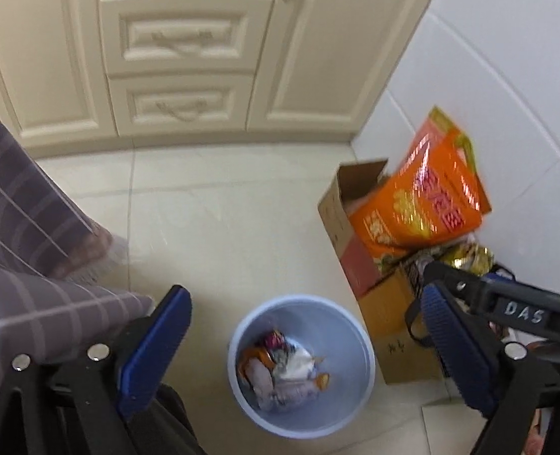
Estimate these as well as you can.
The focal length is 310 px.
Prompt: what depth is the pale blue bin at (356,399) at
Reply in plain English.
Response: The distance between the lens and the pale blue bin at (356,399) is 0.470 meters.

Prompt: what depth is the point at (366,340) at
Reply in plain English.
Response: The distance between the lens and the point at (366,340) is 0.500 meters.

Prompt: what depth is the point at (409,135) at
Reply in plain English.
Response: The distance between the lens and the point at (409,135) is 0.798 meters.

